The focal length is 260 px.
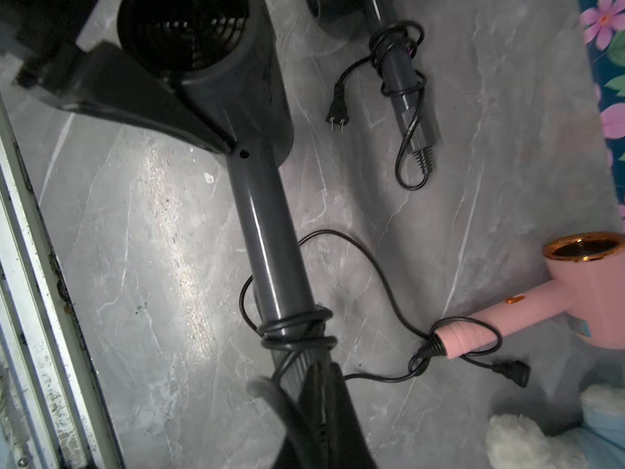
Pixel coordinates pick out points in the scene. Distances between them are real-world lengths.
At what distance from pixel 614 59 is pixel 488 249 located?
26.2 centimetres

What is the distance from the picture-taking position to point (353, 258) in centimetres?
33.3

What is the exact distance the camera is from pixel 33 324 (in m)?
0.313

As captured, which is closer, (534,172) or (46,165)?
(46,165)

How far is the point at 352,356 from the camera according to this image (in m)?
0.340

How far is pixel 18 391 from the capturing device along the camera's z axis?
1.037 ft

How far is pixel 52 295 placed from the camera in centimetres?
31.4

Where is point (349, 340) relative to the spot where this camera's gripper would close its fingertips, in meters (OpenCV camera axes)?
(0.046, 0.077, 0.243)

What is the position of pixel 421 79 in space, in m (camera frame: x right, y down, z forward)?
(0.134, -0.176, 0.316)

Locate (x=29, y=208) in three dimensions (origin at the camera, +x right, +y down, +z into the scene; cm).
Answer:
(-32.7, -2.8, 30.7)

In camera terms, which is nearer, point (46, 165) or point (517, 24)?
point (46, 165)

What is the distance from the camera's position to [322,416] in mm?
71

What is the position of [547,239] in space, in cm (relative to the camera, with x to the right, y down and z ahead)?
(31.5, 0.6, 35.0)

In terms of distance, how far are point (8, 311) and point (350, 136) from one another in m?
0.447

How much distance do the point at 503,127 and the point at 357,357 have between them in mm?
336

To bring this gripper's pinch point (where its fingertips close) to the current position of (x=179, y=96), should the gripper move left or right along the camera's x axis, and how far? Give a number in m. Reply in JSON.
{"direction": "left", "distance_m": 0.067}

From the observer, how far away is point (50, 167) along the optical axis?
0.306 m

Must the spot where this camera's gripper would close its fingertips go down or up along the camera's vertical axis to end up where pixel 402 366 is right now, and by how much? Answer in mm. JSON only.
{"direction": "down", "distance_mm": 112}

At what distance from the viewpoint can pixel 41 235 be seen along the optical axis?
311 mm

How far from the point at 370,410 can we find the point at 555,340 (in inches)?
10.54

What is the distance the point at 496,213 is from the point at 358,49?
0.264 meters

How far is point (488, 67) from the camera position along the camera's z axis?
331 millimetres

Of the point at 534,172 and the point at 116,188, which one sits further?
the point at 534,172

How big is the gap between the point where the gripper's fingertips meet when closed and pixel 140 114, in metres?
0.125

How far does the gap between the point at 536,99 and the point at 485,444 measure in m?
0.436
